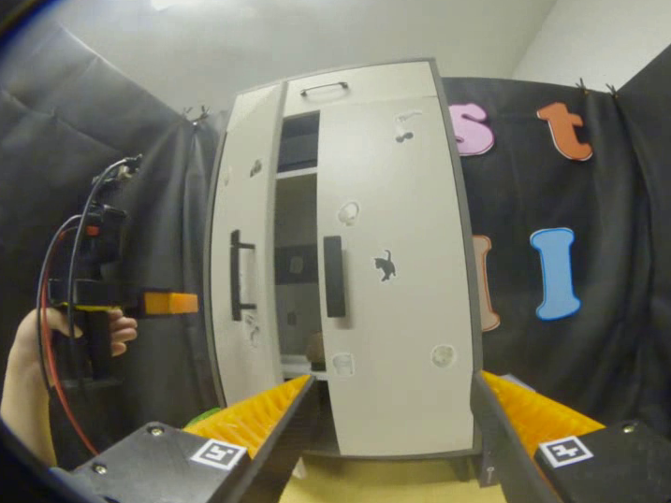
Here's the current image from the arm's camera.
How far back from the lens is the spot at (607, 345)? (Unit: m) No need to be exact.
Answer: 0.61 m or so.
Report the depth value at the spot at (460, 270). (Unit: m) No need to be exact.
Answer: Close to 0.45 m.
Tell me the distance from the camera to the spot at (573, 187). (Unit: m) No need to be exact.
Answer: I'd say 0.70 m.
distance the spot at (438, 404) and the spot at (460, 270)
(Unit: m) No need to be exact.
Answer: approx 0.26 m
